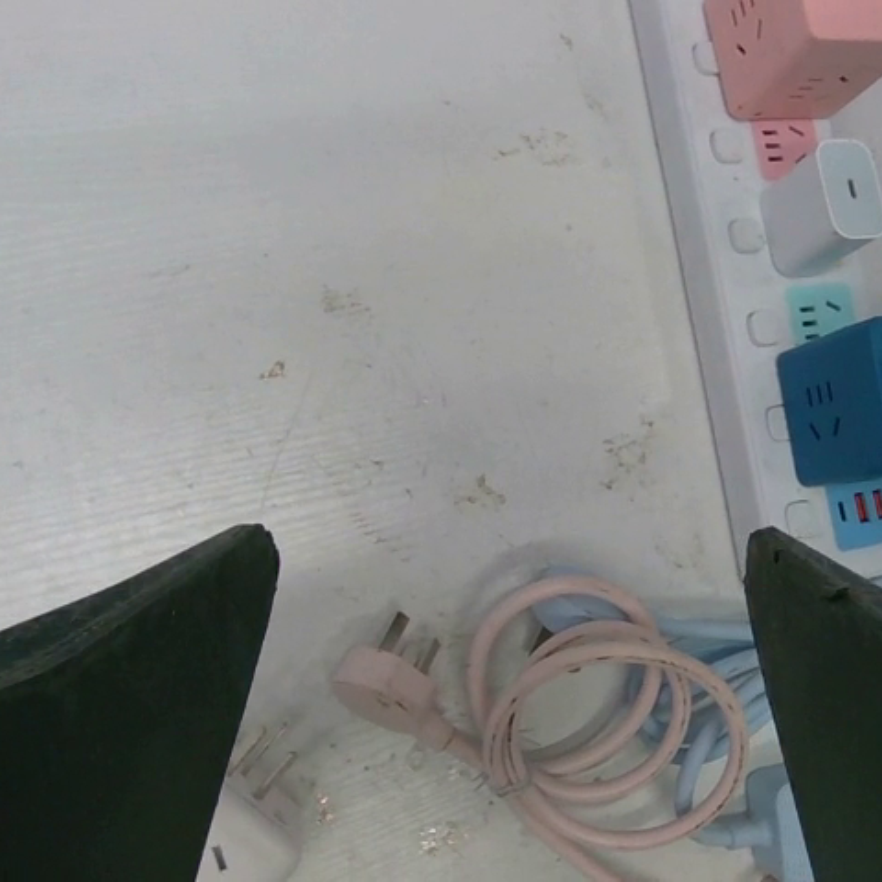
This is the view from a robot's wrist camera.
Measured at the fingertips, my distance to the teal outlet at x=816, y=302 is 10.2 in.
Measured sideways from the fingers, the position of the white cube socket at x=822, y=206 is 4.6 in right.
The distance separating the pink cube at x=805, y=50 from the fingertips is 10.1 in.
